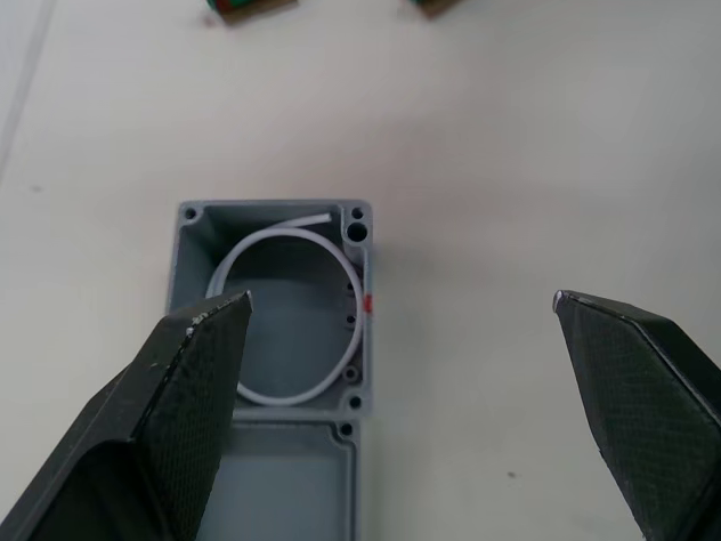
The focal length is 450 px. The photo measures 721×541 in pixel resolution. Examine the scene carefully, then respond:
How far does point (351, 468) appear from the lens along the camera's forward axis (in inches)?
6.64

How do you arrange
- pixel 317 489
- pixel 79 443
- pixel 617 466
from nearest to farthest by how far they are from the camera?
pixel 79 443
pixel 617 466
pixel 317 489

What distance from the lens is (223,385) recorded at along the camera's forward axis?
3.15 inches

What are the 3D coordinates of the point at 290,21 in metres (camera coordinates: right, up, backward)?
(-0.039, 0.140, -0.249)

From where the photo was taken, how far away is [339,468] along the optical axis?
169mm

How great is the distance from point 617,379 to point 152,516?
77 mm

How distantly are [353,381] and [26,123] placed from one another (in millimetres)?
225

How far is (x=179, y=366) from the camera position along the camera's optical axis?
6.5cm

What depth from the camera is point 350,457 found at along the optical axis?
0.559ft

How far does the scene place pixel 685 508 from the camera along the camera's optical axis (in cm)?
6.1

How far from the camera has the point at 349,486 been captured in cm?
16.7

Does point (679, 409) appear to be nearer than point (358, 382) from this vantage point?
Yes

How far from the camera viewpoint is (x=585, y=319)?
8.9 cm

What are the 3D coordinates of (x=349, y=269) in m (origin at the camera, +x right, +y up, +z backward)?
(-0.004, 0.000, -0.173)

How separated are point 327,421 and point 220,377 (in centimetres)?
10.1

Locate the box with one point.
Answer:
[274,306]

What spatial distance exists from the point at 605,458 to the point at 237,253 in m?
0.149

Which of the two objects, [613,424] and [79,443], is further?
[613,424]
